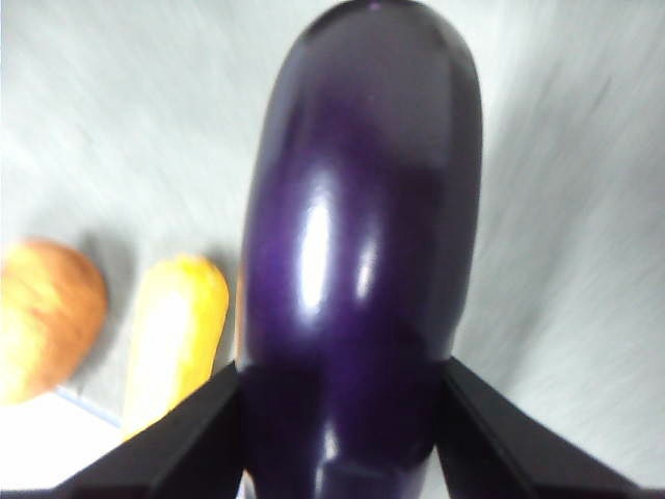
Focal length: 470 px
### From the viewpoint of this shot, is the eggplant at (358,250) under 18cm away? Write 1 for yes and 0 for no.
1

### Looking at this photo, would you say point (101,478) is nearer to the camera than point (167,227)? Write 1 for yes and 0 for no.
1

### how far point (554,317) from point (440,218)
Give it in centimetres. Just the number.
17.3

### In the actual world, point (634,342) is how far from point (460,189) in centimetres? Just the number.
18.3

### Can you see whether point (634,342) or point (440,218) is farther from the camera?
point (634,342)

